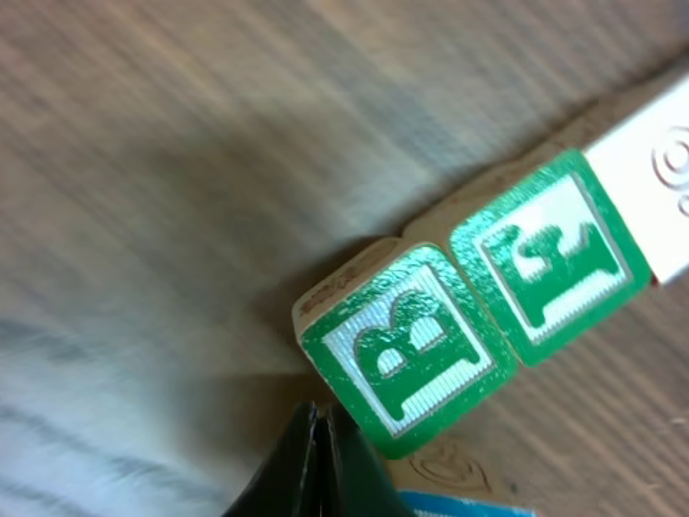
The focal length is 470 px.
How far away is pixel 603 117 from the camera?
100 millimetres

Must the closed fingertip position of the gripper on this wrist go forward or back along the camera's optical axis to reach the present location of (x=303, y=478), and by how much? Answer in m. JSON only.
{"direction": "back", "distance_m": 0.031}

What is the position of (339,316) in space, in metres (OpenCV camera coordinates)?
(-0.001, 0.010, 0.081)

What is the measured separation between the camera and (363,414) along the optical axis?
0.275ft

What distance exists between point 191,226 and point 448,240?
0.057m

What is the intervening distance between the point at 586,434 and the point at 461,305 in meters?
0.067

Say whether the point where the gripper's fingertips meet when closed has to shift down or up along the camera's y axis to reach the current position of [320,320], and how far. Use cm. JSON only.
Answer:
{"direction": "up", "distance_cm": 2.4}

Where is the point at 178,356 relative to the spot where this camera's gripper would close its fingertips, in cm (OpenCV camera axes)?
(-3.3, -1.2, 1.1)

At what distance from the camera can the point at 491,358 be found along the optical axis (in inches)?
3.38

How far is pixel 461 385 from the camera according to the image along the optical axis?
0.086 m

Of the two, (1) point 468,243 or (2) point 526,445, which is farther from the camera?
(2) point 526,445

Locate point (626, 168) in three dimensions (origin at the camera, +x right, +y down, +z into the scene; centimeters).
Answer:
(5.0, -1.6, 8.5)

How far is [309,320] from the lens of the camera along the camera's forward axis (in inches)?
3.25

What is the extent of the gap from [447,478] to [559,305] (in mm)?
40

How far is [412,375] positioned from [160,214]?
65 millimetres

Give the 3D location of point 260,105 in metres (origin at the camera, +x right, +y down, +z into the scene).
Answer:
(-0.019, -0.035, 0.105)

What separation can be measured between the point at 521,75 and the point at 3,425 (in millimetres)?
146

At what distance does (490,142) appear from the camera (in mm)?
113

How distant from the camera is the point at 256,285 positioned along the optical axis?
107 mm

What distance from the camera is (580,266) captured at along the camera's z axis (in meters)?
0.086

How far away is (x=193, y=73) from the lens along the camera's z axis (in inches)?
4.01

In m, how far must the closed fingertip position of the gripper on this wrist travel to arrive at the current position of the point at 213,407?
0.029

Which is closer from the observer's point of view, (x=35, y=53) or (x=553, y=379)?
(x=35, y=53)

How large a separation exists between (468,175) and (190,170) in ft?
0.213

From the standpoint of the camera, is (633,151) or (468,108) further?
(468,108)
